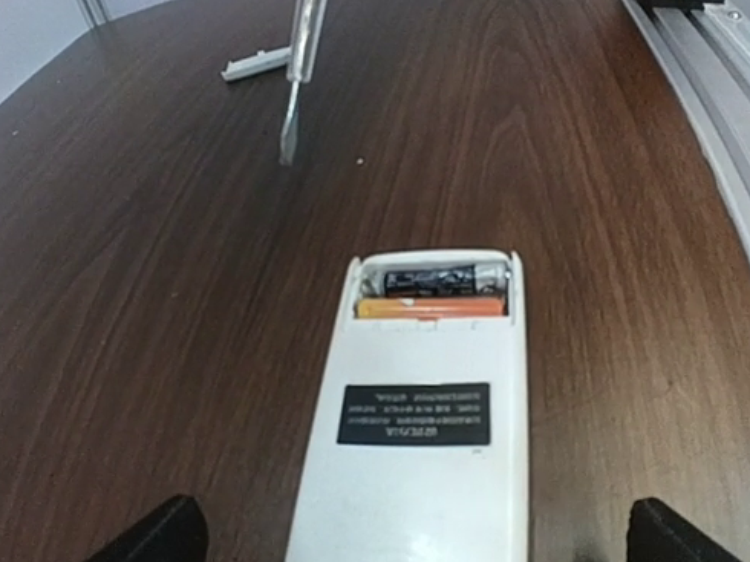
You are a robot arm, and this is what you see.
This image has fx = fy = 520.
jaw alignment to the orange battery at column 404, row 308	Left: 3 mm, up: 15 mm
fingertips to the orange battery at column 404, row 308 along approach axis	66 mm
